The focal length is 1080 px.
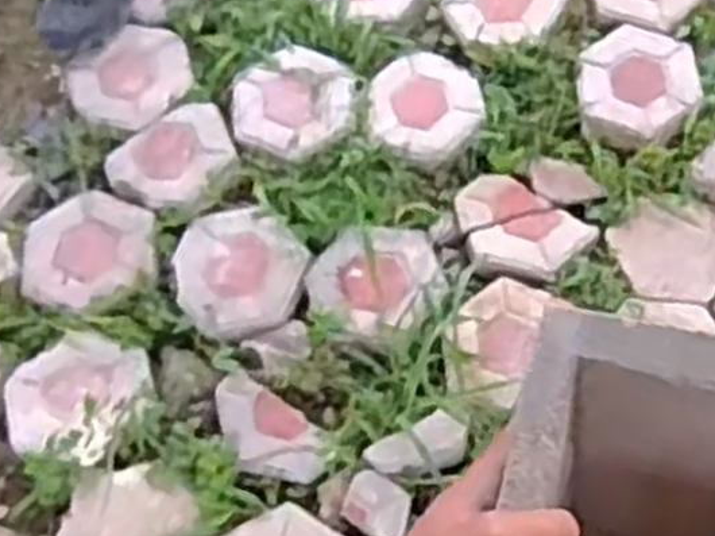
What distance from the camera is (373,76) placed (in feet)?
6.003

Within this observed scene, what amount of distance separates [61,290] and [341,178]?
0.457 metres

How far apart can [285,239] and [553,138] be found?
1.492ft

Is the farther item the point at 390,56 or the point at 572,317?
the point at 390,56

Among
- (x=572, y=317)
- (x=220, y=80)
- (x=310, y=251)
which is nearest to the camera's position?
(x=572, y=317)

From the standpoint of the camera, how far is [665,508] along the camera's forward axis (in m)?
0.489

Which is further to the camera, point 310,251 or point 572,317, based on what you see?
point 310,251

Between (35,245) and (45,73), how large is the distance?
1.240ft

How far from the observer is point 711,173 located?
1.640 metres

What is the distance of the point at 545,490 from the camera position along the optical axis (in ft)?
1.532

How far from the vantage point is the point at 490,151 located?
1737mm

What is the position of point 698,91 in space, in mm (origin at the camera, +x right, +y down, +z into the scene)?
(547, -287, 1682)

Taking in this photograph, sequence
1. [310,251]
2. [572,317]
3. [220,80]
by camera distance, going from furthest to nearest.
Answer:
[220,80]
[310,251]
[572,317]

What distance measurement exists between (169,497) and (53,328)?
0.332 m

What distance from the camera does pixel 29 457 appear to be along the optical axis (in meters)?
1.556

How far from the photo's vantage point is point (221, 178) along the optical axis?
1.795 meters

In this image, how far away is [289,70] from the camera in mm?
1864

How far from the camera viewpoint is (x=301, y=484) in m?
1.553

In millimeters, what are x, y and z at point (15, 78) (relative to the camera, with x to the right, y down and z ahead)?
(-571, -320, 2000)

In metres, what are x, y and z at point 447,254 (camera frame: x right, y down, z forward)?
(0.142, -0.021, 1.682)

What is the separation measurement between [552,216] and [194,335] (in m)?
0.571

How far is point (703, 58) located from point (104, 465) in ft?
3.672
